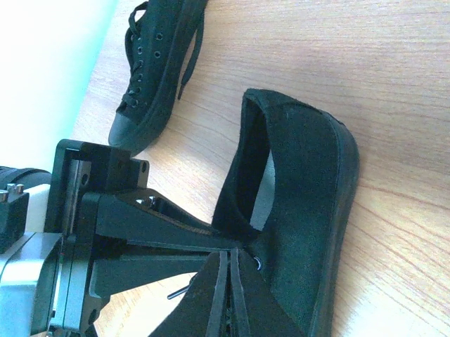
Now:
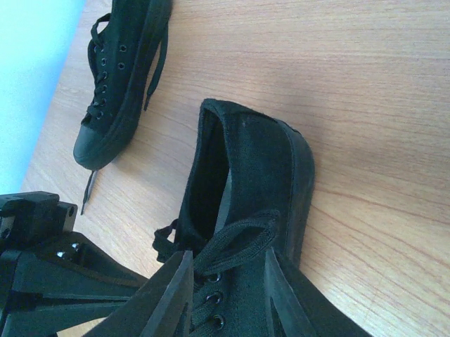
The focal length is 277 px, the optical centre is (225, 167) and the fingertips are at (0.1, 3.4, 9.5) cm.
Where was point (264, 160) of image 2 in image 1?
[308, 153]
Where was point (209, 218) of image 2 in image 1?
[246, 211]
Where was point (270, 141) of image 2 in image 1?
[314, 133]
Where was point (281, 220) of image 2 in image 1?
[324, 216]
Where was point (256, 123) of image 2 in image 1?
[301, 114]
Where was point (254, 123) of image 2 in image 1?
[298, 114]
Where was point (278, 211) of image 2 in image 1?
[321, 206]
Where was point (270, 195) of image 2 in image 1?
[313, 189]
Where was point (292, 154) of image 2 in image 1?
[338, 148]
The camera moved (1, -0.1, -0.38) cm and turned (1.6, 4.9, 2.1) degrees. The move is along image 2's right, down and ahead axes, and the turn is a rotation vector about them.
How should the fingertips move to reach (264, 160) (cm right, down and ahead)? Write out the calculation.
In image 1: (308, 153)
Lens distortion: small
Without the rotation = (308, 153) rotated by (-1.6, -4.9, -2.1) degrees = (282, 158)
Disparity in x = 282 - 264 = 18 px
Pixels from centre = 282 - 225 = 57 px
Depth = (focal length * move right - pixels from centre * move ahead) / disparity = (277 * 1 - 57 * (-0.38)) / 18 = (277 - (-21.66)) / 18 = 298.66 / 18 = 16.6 cm
Right of the camera = (x - centre x) * depth / focal length = (264 - 225) * 16.6 / 277 = 2.3 cm
Down from the camera = (y - centre y) * depth / focal length = (160 - 167) * 16.6 / 277 = -0.4 cm
Offset = (right, down, depth) - fingertips = (2.3, -0.4, 16.6) - (0.1, 3.4, 9.5) = (2.2, -3.8, 7.1) cm
Is that point where the fingertips would close? no
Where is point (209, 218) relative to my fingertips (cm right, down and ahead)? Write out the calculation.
In image 1: (246, 211)
Lens distortion: small
Without the rotation = (246, 211) rotated by (-1.6, -4.9, -2.1) degrees = (224, 218)
Disparity in x = 224 - 209 = 15 px
Pixels from centre = 224 - 225 = -1 px
Depth = (focal length * move right - pixels from centre * move ahead) / disparity = (277 * 1 - (-1) * (-0.38)) / 15 = (277 - 0.38) / 15 = 276.62 / 15 = 18.4 cm
Right of the camera = (x - centre x) * depth / focal length = (209 - 225) * 18.4 / 277 = -1.1 cm
Down from the camera = (y - centre y) * depth / focal length = (218 - 167) * 18.4 / 277 = 3.4 cm
Offset = (right, down, depth) - fingertips = (-1.1, 3.4, 18.4) - (0.1, 3.4, 9.5) = (-1.2, 0.0, 8.9) cm
Is that point where the fingertips would close? no
